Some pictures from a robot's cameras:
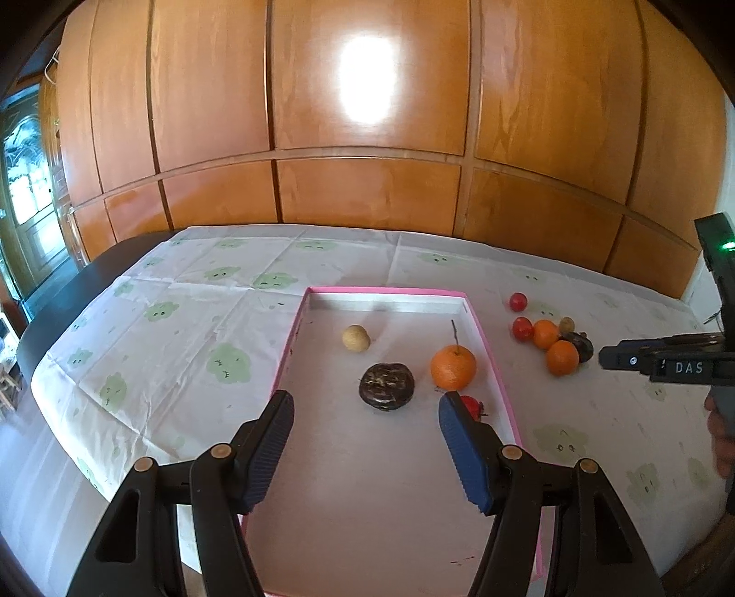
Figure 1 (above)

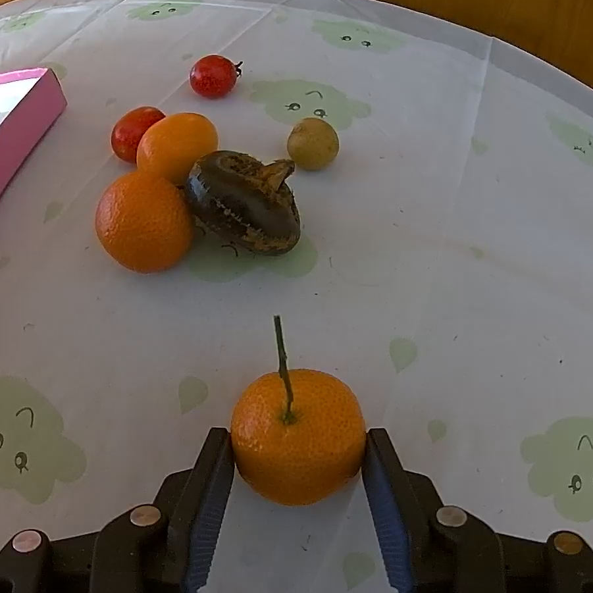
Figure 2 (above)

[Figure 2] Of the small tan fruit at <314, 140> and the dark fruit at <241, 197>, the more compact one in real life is the small tan fruit.
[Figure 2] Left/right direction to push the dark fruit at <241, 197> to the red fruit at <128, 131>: left.
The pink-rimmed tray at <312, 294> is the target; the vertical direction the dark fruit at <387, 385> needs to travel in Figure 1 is up.
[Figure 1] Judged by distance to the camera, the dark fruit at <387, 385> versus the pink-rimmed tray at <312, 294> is closer.
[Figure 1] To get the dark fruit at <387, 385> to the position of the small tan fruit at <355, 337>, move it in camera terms 0.03 metres left, 0.04 metres up and 0.05 metres forward.
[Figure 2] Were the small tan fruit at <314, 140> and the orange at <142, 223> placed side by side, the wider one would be the orange.
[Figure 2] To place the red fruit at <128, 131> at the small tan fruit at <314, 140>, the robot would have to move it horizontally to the right in the image.
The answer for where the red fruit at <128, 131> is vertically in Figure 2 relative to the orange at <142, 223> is up.
